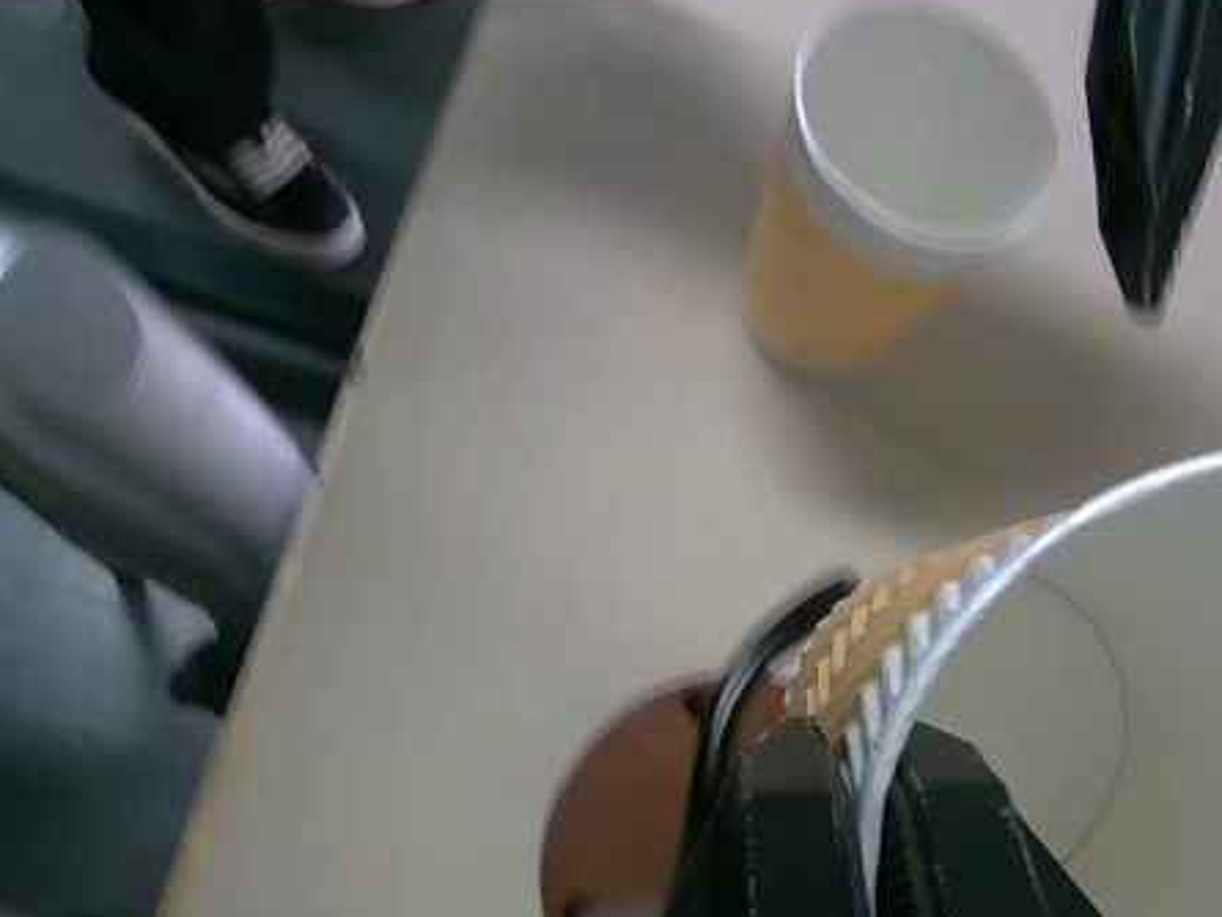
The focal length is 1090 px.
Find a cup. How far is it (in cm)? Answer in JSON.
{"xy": [921, 141], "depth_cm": 31.0}
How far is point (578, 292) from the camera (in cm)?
32.8
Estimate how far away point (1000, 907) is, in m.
0.07
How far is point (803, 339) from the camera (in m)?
0.33
